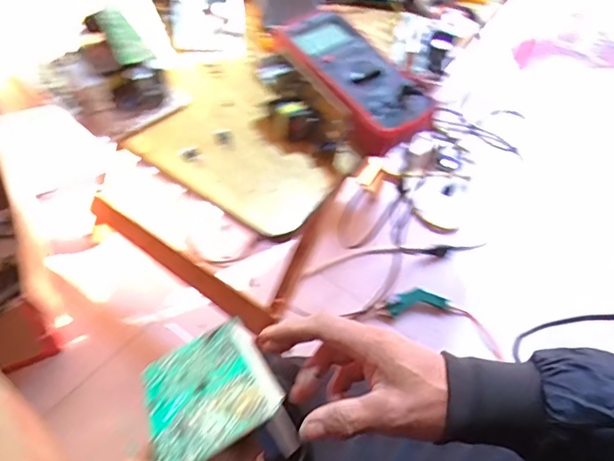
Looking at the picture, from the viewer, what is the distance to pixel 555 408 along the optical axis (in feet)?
1.133

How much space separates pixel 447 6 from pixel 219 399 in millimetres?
554

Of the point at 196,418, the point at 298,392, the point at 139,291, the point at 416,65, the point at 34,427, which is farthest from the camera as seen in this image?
the point at 139,291

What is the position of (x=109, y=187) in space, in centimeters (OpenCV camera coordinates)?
(-40.5, -8.7, 103.6)

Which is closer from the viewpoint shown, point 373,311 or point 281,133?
point 281,133

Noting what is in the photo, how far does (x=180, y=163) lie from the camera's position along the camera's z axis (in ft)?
1.601

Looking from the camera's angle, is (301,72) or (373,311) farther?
(373,311)

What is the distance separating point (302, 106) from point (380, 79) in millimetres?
87

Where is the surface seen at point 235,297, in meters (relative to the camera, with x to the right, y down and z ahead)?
(-0.125, 0.118, 0.889)

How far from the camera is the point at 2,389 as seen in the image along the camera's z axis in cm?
63.8

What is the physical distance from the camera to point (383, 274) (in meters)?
1.052

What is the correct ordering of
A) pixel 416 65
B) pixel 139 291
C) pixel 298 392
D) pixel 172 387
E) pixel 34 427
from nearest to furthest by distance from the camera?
pixel 172 387
pixel 298 392
pixel 416 65
pixel 34 427
pixel 139 291

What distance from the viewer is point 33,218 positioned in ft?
3.364

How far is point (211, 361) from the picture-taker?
12.48 inches

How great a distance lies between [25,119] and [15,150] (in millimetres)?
64

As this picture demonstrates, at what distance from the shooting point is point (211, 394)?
0.285 m

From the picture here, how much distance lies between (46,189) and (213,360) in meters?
0.866

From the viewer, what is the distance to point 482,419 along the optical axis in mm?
352

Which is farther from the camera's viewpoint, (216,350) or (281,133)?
(281,133)

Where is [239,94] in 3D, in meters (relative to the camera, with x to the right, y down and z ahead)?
(-0.073, -0.146, 0.549)

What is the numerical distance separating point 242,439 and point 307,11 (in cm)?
53.4

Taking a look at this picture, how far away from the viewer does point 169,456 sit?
9.96 inches

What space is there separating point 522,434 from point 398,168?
0.999 m
